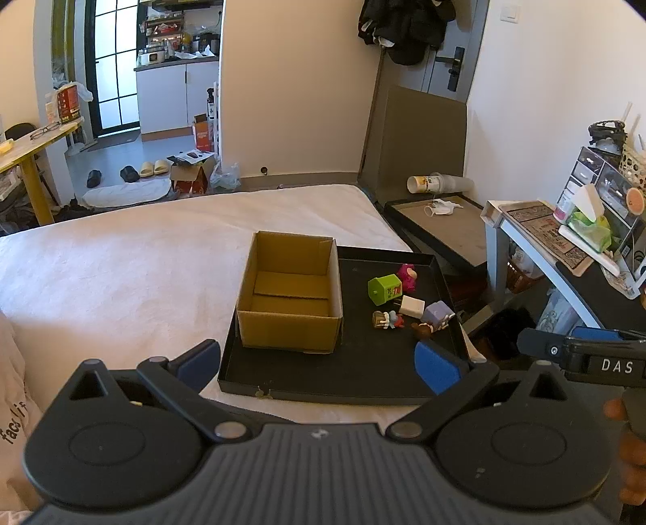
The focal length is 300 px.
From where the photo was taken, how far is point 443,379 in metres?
0.103

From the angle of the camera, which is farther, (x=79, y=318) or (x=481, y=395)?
(x=79, y=318)

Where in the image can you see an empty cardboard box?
[289, 307]

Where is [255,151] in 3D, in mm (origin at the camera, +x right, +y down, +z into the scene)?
(-337, -639, 1506)

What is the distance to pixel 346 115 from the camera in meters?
1.510

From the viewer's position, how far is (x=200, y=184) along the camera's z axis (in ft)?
4.733

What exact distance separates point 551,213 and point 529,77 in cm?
51.2

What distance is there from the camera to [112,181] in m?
1.566

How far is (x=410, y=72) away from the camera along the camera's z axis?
1.123 metres

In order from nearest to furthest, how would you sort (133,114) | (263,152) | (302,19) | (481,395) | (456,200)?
(481,395) → (456,200) → (302,19) → (263,152) → (133,114)

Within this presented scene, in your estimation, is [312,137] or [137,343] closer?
[137,343]

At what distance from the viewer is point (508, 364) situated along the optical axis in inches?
27.11

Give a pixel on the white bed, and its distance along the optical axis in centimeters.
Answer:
(121,275), 50.9 centimeters

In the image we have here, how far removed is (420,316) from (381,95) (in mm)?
1378

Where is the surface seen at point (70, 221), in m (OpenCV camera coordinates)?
(-0.690, -0.136, 0.617)

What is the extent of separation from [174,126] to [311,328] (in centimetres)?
248.0

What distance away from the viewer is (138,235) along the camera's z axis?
60.5 centimetres

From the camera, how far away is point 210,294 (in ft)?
1.653

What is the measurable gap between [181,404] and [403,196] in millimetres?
958

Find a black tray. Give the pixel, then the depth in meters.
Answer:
(363, 376), 0.417 meters
